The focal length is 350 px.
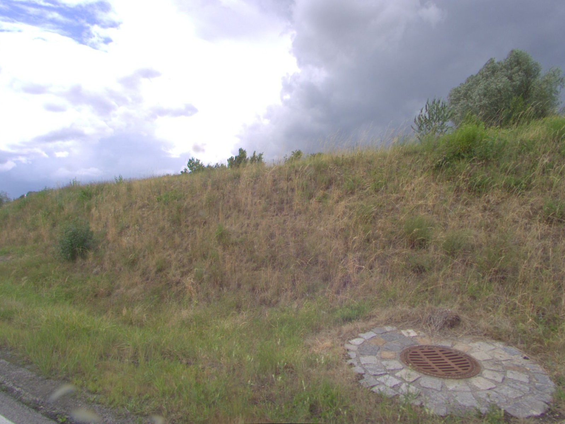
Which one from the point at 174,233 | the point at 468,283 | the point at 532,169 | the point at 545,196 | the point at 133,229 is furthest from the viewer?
the point at 133,229

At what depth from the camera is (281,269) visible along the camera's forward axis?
23.4 feet

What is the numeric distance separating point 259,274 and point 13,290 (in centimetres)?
579

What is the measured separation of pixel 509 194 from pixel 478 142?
1774 millimetres

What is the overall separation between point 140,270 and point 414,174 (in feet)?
23.5

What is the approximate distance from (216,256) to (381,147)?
5.95m

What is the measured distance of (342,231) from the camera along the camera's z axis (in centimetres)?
750

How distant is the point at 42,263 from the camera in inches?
423

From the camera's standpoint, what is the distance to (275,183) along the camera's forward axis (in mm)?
10371

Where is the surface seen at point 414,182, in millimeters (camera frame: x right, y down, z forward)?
(3054, -655, 8041)

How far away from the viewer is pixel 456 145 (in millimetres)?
8362

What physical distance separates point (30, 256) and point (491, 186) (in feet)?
44.0

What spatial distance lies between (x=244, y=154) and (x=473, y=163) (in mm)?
51302

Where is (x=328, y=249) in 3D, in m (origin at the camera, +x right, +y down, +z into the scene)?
(0.95, 0.75, 7.10)

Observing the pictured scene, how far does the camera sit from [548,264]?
5169 mm

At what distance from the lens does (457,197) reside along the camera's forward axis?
23.7 feet

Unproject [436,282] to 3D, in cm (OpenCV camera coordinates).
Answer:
(241, 106, 541)

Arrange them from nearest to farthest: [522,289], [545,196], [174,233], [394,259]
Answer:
[522,289], [394,259], [545,196], [174,233]

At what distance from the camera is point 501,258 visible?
5.31 m

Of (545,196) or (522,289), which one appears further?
(545,196)

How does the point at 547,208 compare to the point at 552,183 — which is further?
the point at 552,183

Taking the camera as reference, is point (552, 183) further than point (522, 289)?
Yes

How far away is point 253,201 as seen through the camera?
982cm
